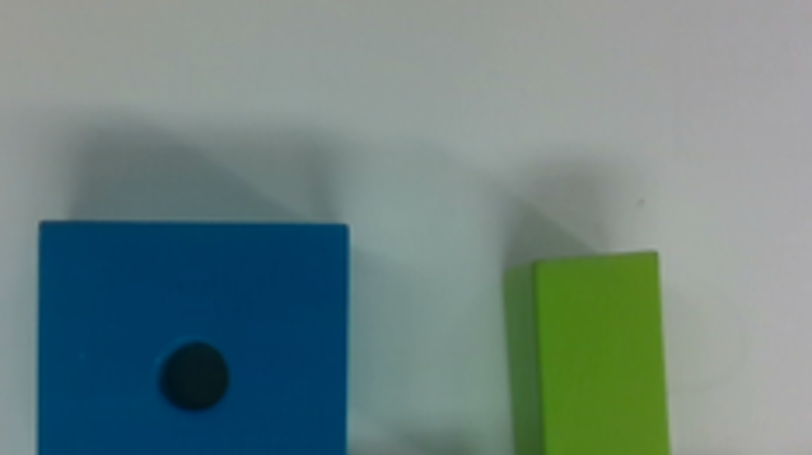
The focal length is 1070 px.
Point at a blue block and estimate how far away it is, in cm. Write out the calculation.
Pixel: (134, 292)
Endpoints: (40, 376), (344, 376)
Size in the image = 344 - 40 = 304 px
Real size ~ 6.9 cm
Depth = focal length * real size / size in the image = 1070 * 6.9 / 304 = 24.3 cm
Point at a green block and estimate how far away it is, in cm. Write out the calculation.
Pixel: (586, 313)
Endpoints: (511, 392), (662, 382)
Size in the image = sqrt((662 - 511)**2 + (392 - 382)**2) = 151 px
Real size ~ 3.5 cm
Depth = focal length * real size / size in the image = 1070 * 3.5 / 151 = 24.8 cm
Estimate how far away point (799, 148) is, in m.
0.271
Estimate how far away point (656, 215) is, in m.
0.271
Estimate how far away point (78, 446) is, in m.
0.242
